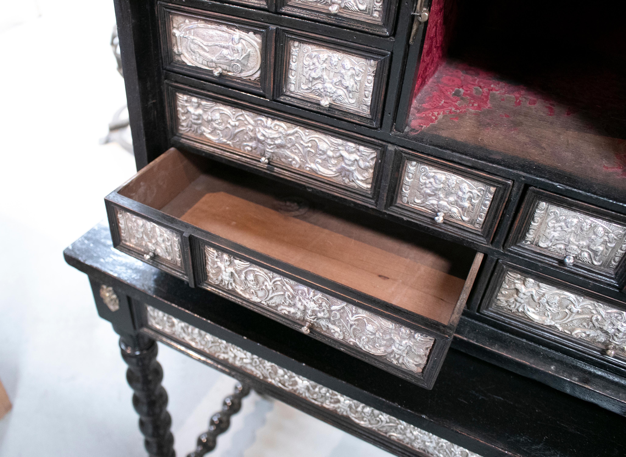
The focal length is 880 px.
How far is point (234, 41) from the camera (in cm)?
83.9
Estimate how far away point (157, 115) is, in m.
0.922
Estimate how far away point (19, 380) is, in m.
1.359
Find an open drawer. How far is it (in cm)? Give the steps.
Pixel: (300, 261)
Endpoints: (115, 192), (456, 320)
Span in the image = sqrt((456 - 115)^2 + (320 - 192)^2) = 364 px
Actual span: about 37.0 cm
Distance from the camera = focal length * actual span / span in the image = 880 * 37.0 / 364 = 89.5 cm
